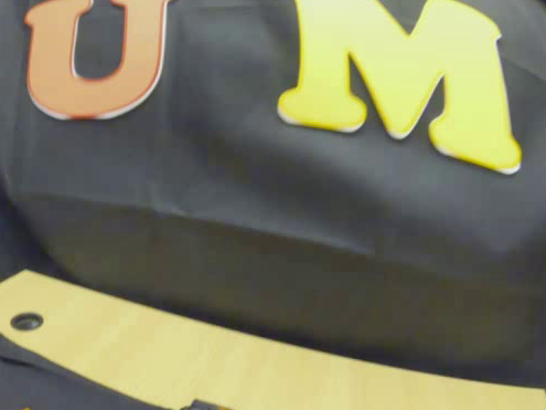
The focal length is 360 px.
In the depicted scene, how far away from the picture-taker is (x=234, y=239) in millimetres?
523

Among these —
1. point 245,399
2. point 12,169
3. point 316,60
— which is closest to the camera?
point 245,399

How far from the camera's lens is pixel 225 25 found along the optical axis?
490 millimetres

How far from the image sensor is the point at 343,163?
1.595 ft

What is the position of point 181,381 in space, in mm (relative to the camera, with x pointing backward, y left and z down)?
(-385, 102, 253)

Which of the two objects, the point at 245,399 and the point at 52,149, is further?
the point at 52,149

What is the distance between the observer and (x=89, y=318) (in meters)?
0.476

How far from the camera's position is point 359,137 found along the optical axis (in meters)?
0.482

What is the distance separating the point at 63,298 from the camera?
0.514m

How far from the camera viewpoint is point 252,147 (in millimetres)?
502

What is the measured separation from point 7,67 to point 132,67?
1.023 feet

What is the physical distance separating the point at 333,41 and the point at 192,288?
50.3 cm

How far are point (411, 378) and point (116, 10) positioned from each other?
0.852m

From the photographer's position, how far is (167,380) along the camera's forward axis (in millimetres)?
381

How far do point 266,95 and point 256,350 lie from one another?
0.425 metres

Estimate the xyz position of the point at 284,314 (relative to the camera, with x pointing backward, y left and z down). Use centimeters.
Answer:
(-54.2, -2.5, 19.1)

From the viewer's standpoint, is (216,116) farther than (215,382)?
Yes
